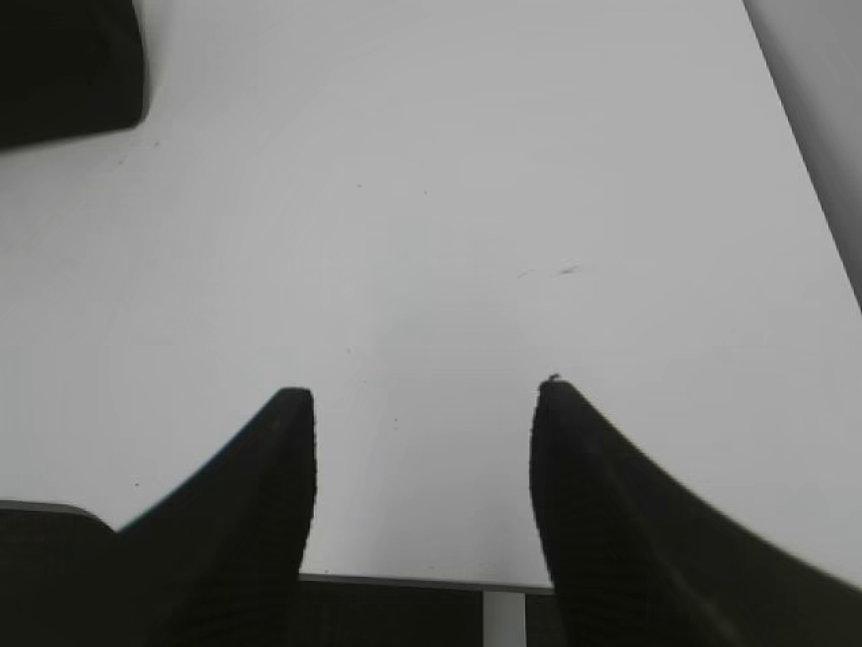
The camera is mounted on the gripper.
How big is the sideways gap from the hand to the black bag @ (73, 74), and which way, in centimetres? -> left: 17.8 centimetres
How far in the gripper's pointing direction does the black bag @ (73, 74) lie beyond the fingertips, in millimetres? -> 266 millimetres
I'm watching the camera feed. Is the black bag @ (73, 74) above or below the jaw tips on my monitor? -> above
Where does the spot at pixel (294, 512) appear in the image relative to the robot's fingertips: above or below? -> below
